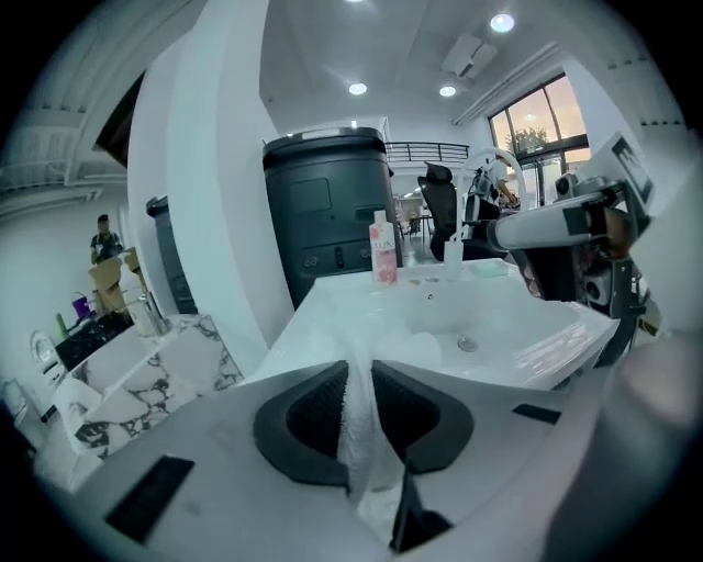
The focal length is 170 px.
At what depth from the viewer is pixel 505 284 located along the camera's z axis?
0.42 meters

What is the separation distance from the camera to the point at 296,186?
1.844 feet

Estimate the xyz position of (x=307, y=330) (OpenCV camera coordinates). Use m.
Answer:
(-0.093, 0.097, 0.299)

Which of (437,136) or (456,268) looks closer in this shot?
(456,268)

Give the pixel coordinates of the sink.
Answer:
[517, 328]

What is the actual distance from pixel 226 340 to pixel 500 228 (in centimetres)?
64.8

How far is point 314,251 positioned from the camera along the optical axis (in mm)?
640

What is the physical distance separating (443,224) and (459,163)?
6094mm

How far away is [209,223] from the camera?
0.31 metres

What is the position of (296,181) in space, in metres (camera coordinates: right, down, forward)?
(-0.229, -0.375, 0.557)

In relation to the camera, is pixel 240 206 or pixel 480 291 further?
pixel 480 291

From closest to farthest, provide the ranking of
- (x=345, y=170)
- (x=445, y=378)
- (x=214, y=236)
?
(x=445, y=378) < (x=214, y=236) < (x=345, y=170)

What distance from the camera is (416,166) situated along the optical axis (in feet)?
16.18

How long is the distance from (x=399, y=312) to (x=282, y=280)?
0.42 m

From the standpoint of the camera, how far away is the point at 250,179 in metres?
0.41

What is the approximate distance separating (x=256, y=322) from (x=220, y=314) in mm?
121

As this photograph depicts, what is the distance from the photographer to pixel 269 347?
1.424ft

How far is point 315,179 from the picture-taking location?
1.836 feet
